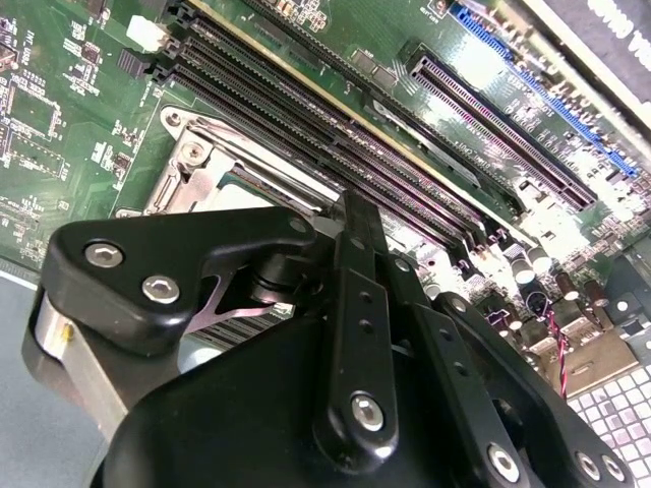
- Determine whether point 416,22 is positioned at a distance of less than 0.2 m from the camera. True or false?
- True.
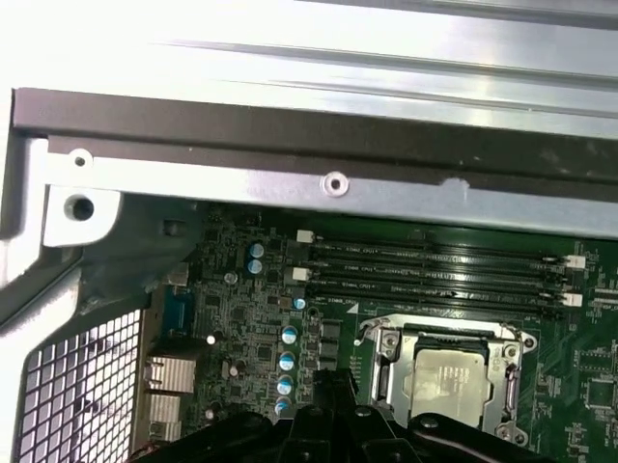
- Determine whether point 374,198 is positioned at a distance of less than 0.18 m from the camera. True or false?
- True.
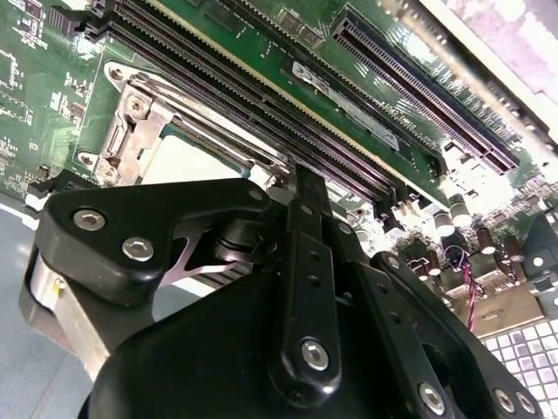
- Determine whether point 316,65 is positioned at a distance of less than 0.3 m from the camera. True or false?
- True.
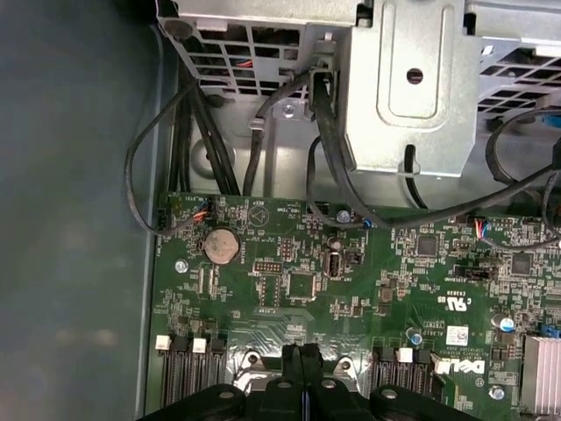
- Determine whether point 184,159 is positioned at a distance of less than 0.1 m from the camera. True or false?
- False.
